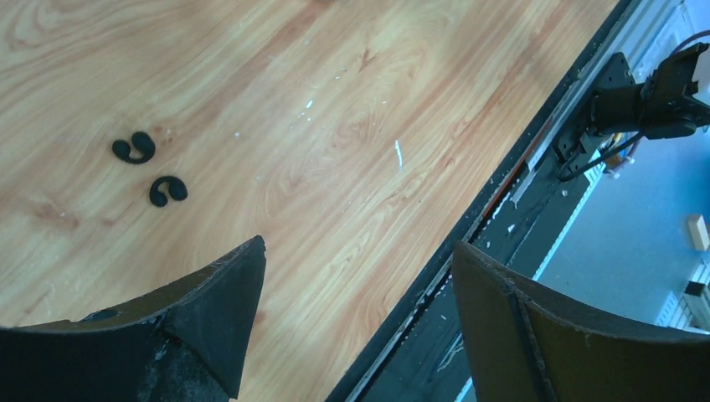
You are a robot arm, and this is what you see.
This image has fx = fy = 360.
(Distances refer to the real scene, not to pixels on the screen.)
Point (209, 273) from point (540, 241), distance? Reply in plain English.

Estimated: 48.1 cm.

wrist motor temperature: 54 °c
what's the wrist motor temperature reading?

the wrist motor is at 54 °c.

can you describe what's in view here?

a light wood-grain surface fills most of the view, with two small curved black pieces lying on it and a few white marks. two dark gripper fingers reach in from the bottom. past the dark edge of the surface on the right there's a black bracket-like part with cables and a bluish-grey floor below.

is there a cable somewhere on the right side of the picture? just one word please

yes

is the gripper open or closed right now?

it's open, with a clear gap between the two fingers.

